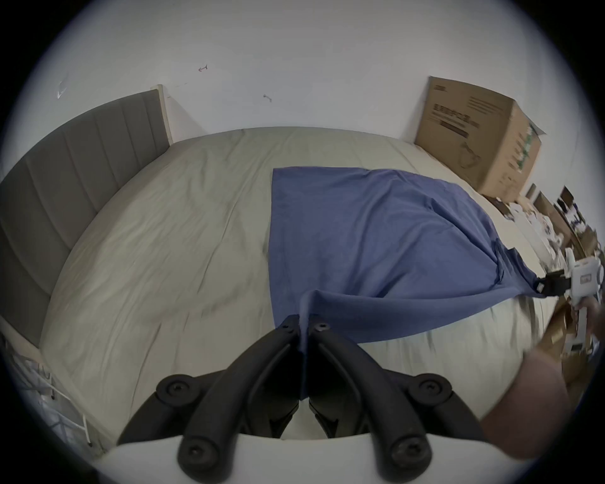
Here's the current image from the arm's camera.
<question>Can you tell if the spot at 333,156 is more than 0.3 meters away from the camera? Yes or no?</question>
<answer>yes</answer>
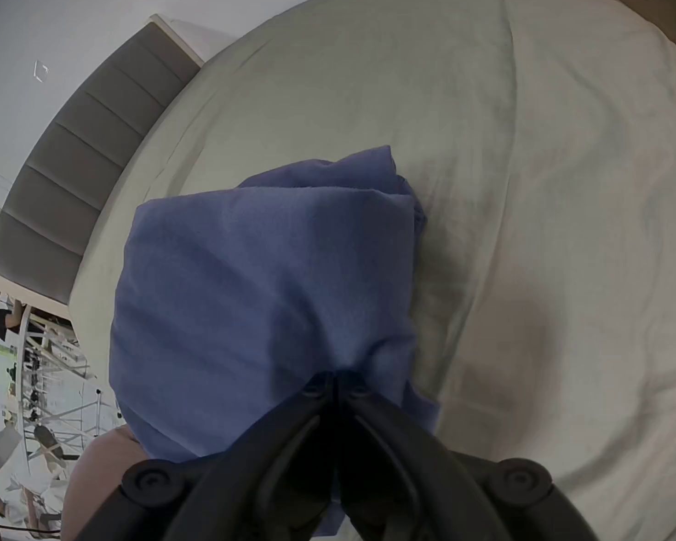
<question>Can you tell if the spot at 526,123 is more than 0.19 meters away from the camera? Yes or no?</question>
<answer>no</answer>
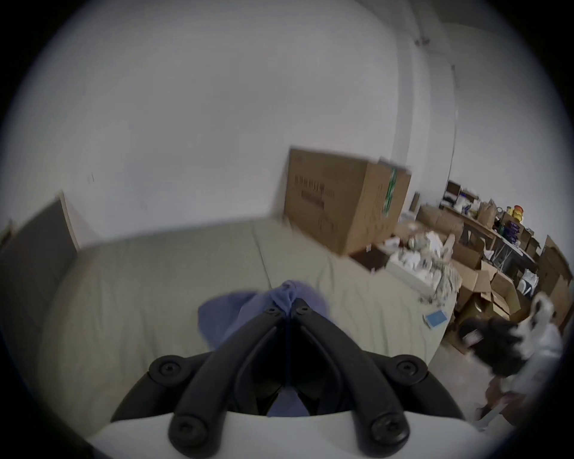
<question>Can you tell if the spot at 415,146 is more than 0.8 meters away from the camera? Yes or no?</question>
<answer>yes</answer>
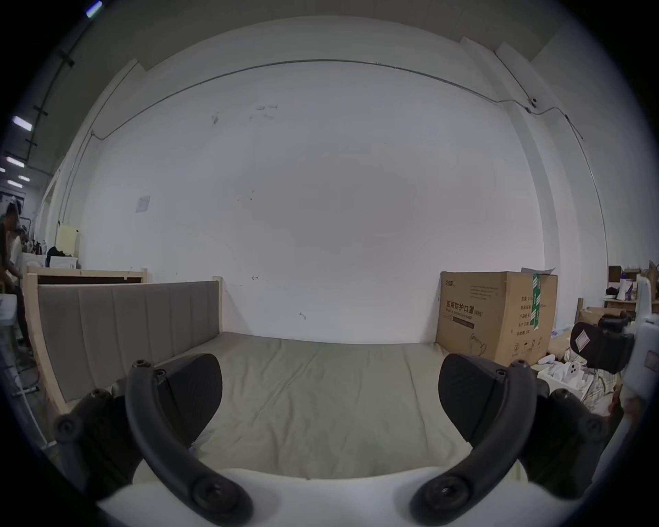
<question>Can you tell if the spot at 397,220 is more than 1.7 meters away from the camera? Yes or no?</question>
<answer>no</answer>
